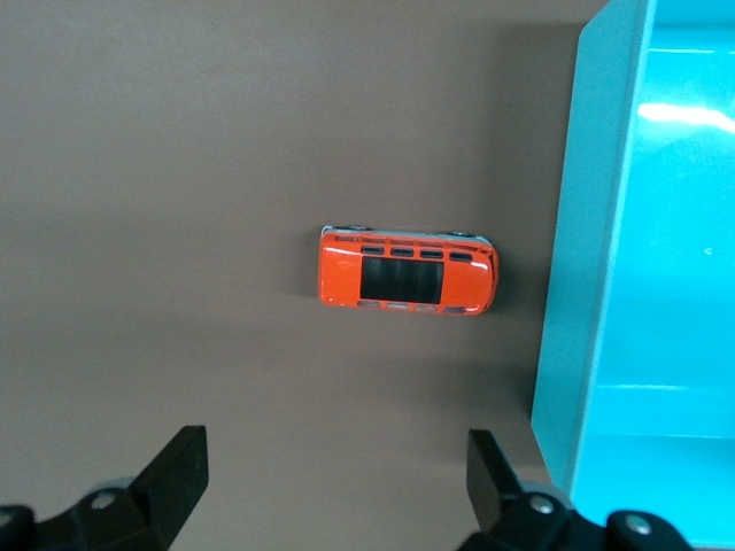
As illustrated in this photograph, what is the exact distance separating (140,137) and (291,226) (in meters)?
0.123

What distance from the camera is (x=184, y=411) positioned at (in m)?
0.366

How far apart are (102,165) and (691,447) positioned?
19.50 inches

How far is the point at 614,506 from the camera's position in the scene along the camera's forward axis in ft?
0.934

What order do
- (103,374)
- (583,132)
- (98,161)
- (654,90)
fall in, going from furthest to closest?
(103,374), (98,161), (654,90), (583,132)

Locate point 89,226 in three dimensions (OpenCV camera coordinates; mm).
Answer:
(-210, -38, 330)

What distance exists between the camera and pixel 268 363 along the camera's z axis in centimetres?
35.3

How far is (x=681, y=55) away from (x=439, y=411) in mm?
303

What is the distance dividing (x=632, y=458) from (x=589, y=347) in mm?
168

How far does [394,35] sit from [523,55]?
86 millimetres

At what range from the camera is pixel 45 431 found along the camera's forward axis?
375 millimetres

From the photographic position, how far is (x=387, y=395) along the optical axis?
0.357 metres

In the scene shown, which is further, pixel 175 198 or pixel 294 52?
pixel 175 198

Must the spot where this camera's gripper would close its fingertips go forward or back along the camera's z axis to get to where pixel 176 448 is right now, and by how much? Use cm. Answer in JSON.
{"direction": "back", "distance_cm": 3.3}

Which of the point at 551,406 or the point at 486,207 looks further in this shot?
the point at 486,207

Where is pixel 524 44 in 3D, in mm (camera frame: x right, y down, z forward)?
(102, -154, 291)

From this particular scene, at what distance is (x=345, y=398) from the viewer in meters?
0.359

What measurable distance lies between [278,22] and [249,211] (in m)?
0.128

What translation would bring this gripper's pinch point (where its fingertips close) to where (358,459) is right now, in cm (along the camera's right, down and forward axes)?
(0.1, 9.4, 20.9)

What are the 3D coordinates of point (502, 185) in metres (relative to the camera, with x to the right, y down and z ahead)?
(0.094, -0.065, 0.314)

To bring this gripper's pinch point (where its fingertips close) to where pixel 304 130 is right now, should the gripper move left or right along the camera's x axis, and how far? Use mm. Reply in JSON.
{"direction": "left", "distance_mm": 35}

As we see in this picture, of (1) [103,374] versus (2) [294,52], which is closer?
(2) [294,52]

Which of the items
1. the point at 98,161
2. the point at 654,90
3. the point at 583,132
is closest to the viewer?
the point at 583,132

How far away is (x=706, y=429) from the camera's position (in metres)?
0.354

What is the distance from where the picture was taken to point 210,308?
1.125 ft

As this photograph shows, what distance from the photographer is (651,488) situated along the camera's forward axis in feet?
0.987

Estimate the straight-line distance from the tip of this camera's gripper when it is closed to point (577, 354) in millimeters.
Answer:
155
